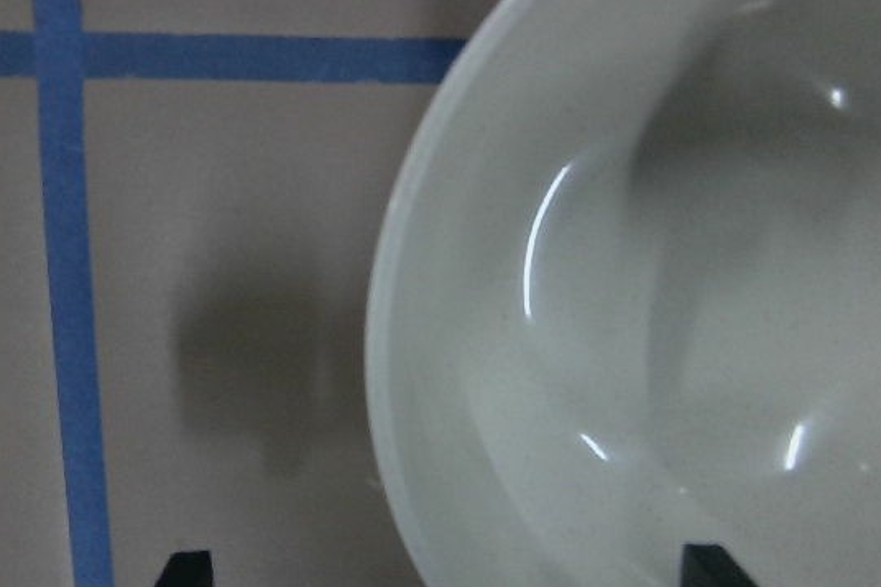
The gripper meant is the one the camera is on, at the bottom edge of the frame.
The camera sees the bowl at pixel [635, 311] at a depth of 7 inches.
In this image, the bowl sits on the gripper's right.
